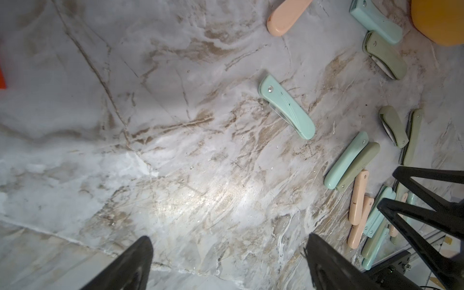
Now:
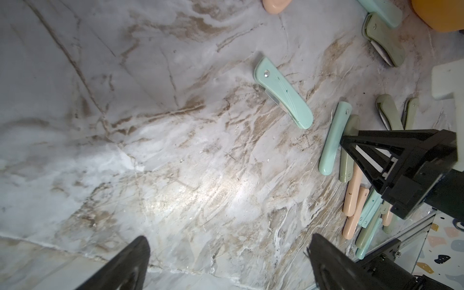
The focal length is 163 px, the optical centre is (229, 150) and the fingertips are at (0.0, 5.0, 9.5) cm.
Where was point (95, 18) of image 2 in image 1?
[122, 46]
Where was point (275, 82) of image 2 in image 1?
[278, 96]
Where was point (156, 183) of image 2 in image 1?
[168, 187]
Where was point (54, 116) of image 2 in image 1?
[85, 128]
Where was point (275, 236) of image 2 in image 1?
[279, 242]
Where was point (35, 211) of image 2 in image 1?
[65, 210]
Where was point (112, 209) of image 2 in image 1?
[129, 210]
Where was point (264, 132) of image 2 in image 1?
[268, 142]
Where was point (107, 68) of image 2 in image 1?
[130, 87]
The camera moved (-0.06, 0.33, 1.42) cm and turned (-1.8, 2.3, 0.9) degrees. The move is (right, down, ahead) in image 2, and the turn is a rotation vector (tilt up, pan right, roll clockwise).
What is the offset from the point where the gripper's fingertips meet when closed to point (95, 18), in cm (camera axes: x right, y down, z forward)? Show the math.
Same point in image 1: (122, 46)
Lens distortion: small
Without the rotation = (122, 46) rotated by (1.8, -2.3, -0.9) degrees = (108, 37)
Shift in y = 37 - 18 = 19 px
Pixels from centre = 37 - 150 = -113 px
Depth = (focal length * move down - pixels from centre * move ahead) / shift = (163 * 0.33 - (-113) * 1.42) / 19 = (53.79 - (-160.46)) / 19 = 214.25 / 19 = 11.3 cm
Right of the camera: about -9.3 cm
Down from the camera: about -8.6 cm
From the fingertips = (right, down, depth) - fingertips = (-9.3, -8.6, 11.3) - (0.0, 5.0, 9.5) = (-9.3, -13.6, 1.8) cm
Between the fingers? no
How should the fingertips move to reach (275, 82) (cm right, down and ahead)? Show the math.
Same point in image 1: (278, 96)
Lens distortion: small
Without the rotation = (278, 96) rotated by (1.8, -2.3, -0.9) degrees = (271, 90)
Shift in y = 90 - 82 = 8 px, too small to triangulate
Depth: about 16.5 cm
Right of the camera: about 4.7 cm
Down from the camera: about -6.5 cm
From the fingertips = (right, down, depth) - fingertips = (4.7, -6.5, 16.5) - (0.0, 5.0, 9.5) = (4.7, -11.5, 7.0) cm
Between the fingers? no
